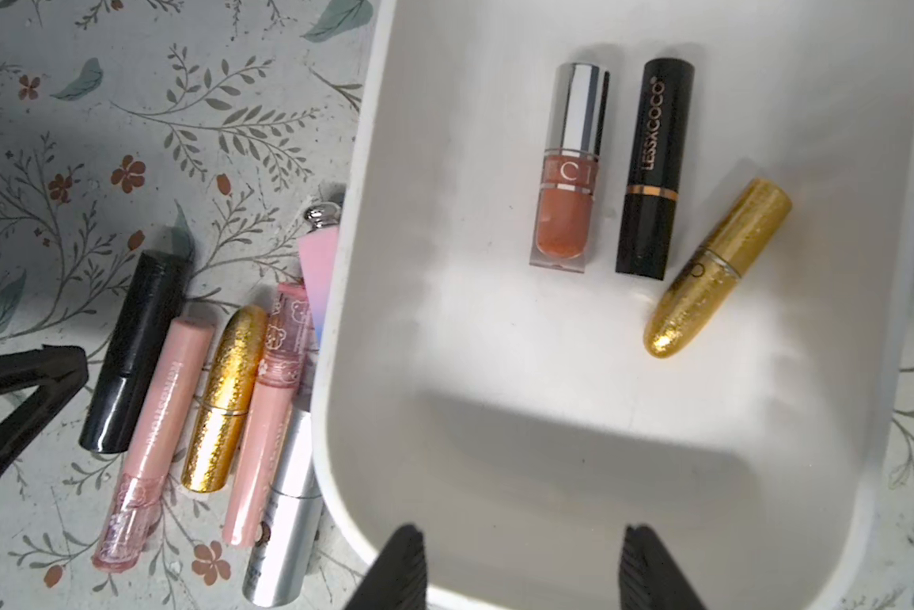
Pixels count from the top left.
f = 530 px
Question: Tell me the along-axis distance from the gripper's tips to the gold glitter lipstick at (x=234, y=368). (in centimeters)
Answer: 12.1 centimeters

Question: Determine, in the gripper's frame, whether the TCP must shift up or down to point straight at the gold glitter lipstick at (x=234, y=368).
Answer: down

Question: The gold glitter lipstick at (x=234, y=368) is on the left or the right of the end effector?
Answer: left

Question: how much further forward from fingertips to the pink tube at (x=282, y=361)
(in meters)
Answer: 0.121 meters

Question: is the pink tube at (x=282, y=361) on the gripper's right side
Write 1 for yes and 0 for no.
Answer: 0

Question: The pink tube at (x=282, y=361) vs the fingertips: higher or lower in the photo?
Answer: higher

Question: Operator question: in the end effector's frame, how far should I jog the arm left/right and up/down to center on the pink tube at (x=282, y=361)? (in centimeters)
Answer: left: 10.8 centimeters, then down: 5.2 centimeters

